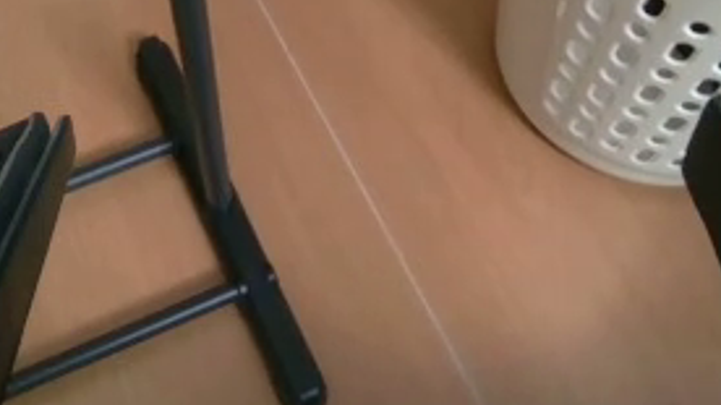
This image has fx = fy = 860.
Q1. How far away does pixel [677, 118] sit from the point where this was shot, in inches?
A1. The camera is 28.4 inches from pixel [677, 118].

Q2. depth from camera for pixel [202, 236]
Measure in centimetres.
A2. 79.4 centimetres from the camera.

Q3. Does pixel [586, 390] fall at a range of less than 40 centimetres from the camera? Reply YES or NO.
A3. NO

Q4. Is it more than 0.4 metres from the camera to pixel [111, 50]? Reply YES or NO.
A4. YES

